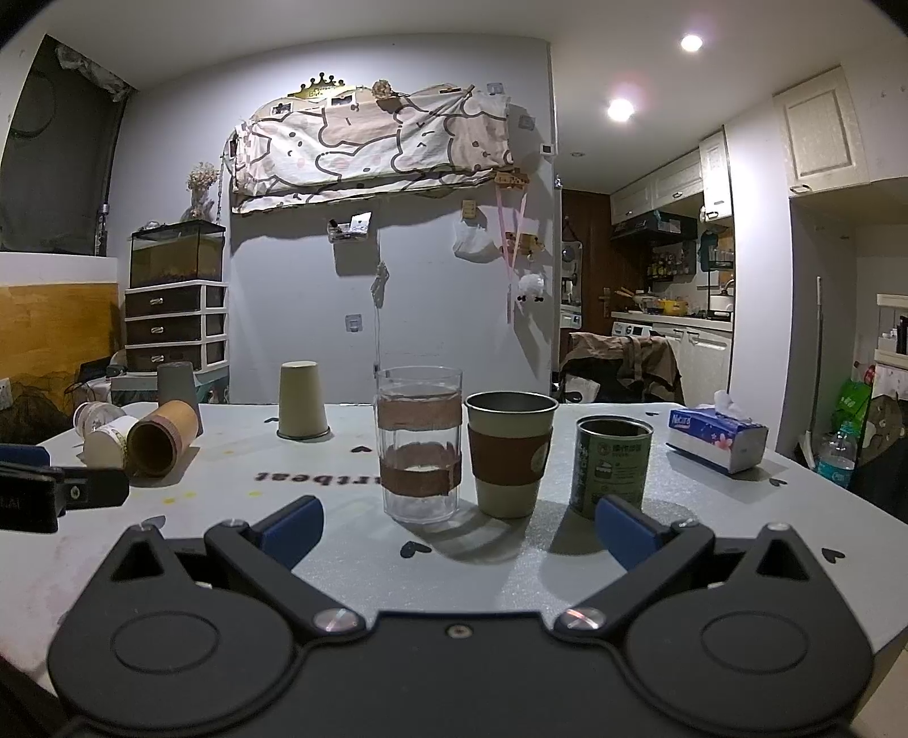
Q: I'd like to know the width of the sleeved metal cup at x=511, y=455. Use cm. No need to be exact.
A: about 7 cm
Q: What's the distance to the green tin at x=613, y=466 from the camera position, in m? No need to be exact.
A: about 0.34 m
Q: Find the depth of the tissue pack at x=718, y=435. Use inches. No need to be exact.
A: about 17 in
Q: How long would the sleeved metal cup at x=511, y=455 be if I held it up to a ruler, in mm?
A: about 118 mm
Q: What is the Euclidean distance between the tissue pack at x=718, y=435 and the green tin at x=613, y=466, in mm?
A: about 203 mm
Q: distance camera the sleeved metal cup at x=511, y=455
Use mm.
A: about 344 mm
